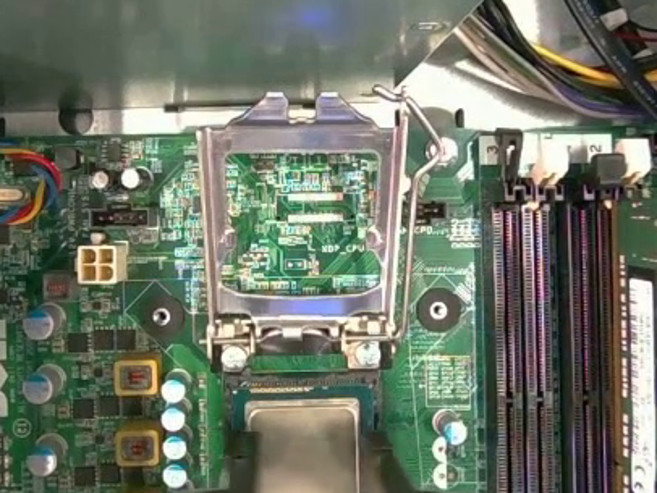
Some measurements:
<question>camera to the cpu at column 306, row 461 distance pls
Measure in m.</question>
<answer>0.170</answer>
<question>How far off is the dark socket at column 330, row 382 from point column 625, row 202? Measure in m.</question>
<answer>0.089</answer>
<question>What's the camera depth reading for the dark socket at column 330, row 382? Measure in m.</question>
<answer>0.175</answer>
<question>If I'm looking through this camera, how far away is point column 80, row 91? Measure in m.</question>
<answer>0.147</answer>
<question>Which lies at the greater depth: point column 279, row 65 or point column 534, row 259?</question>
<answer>point column 534, row 259</answer>
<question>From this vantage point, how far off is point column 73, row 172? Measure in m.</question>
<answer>0.168</answer>
